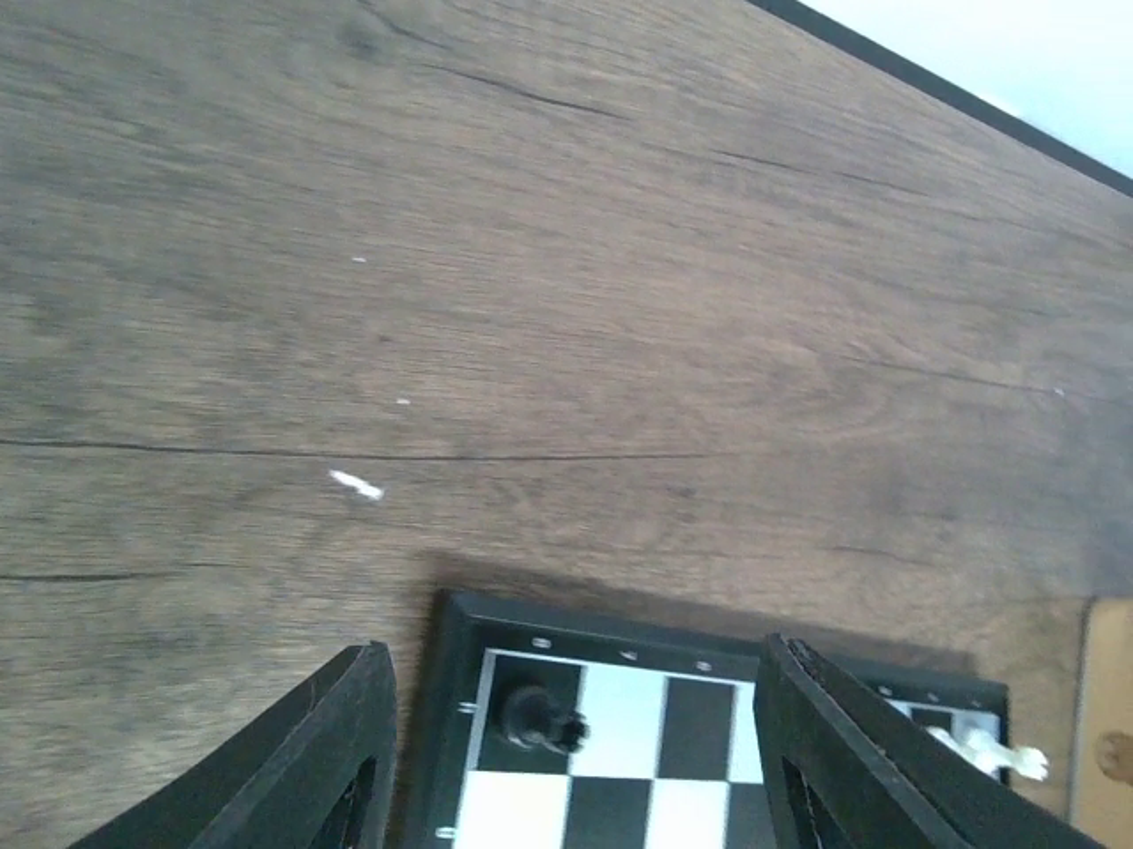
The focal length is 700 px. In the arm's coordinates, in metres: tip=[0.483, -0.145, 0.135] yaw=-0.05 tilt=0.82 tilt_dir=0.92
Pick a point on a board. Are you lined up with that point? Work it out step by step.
Board: pixel (662, 773)
Spot straight below the gripper: (358, 630)
Offset right in the picture ≈ 0.095 m
Offset up in the picture ≈ -0.048 m
Picture right, in the arm's axes = (cos(yaw), sin(yaw)) = (cos(-0.05), sin(-0.05)) = (0.999, -0.050)
Picture up, in the arm's axes = (-sin(yaw), cos(yaw)) = (0.050, 0.999)
Move = offset right * picture right + offset up * picture up = 0.095 * (0.999, -0.050) + (-0.048) * (0.050, 0.999) = (0.093, -0.053) m
Target = tip + move = (0.483, -0.145) + (0.093, -0.053) = (0.576, -0.198) m
Length of the move = sqrt(0.093^2 + (-0.053)^2) = 0.107 m
Lined up (within 0.02 m)? 0.107 >= 0.02, so no
